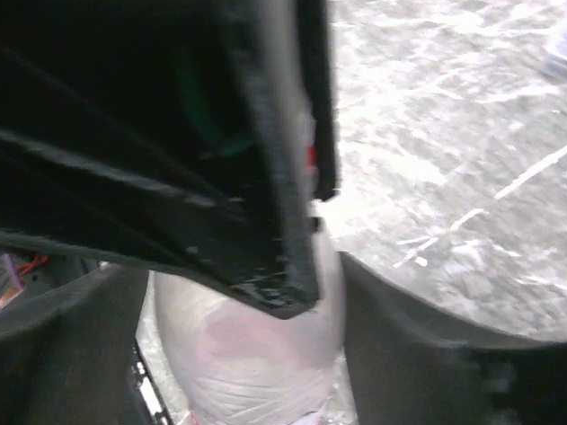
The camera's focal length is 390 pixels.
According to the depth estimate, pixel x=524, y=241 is 31 centimeters from the camera.
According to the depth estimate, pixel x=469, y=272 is 31 centimeters from the camera.
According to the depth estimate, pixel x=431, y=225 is 33 centimeters from the camera.
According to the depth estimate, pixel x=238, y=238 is 7 centimeters from the camera.
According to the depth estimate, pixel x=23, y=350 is 7 centimeters from the camera.
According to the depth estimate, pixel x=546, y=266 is 30 centimeters from the camera.
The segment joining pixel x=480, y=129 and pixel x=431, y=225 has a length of 9 centimeters.
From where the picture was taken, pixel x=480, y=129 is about 34 centimeters away.
